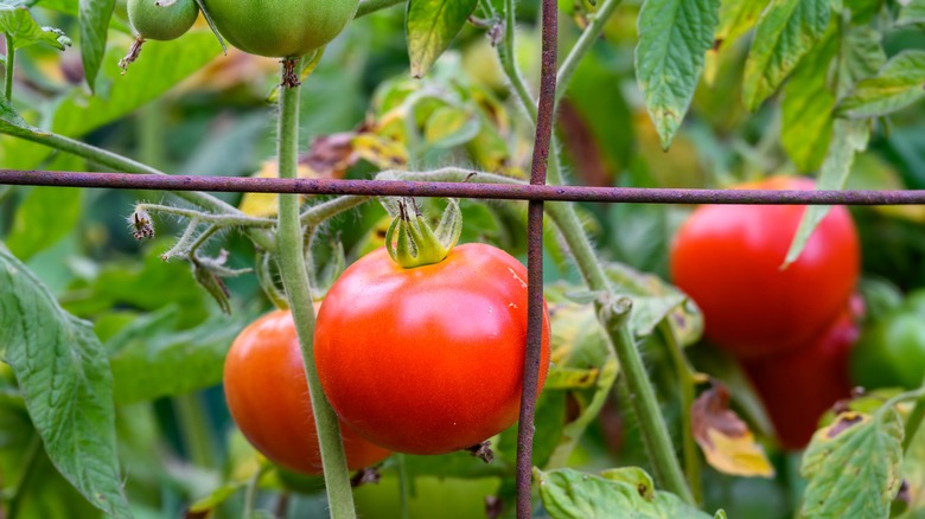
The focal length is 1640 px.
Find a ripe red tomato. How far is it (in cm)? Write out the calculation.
Location: (426, 347)
Edges: (321, 380), (547, 316)
Size in pixels = √((547 − 321)² + (380 − 316)²) = 235 px
Actual size ≈ 7.1 cm
Distance = focal length × actual size ÷ size in pixels = 1640 × 7.1 ÷ 235 = 49.5 cm
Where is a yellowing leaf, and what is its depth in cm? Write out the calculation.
Location: (726, 436)
Edges: (700, 396), (753, 475)
Size in pixels = √((753 − 700)² + (475 − 396)²) = 95 px
Actual size ≈ 3.9 cm
Distance = focal length × actual size ÷ size in pixels = 1640 × 3.9 ÷ 95 = 67.3 cm
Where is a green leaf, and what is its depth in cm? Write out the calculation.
Location: (135, 82)
Edges: (52, 129), (214, 38)
Size in pixels = √((214 − 52)² + (129 − 38)²) = 186 px
Actual size ≈ 7.5 cm
Distance = focal length × actual size ÷ size in pixels = 1640 × 7.5 ÷ 186 = 66.1 cm
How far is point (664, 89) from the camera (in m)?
0.52
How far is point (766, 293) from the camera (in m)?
0.79
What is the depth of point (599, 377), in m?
0.64
